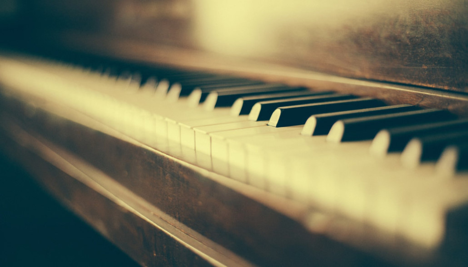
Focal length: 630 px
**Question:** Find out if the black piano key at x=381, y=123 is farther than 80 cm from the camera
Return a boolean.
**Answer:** False

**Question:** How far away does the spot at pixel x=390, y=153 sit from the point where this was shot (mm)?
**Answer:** About 330 mm.

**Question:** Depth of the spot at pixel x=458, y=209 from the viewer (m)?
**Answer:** About 0.276 m.

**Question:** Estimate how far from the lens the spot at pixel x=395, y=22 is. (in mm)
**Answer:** About 431 mm.

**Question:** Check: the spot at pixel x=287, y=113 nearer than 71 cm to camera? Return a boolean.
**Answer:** True

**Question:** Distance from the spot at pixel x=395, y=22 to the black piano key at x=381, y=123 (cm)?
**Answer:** About 9.8 cm.

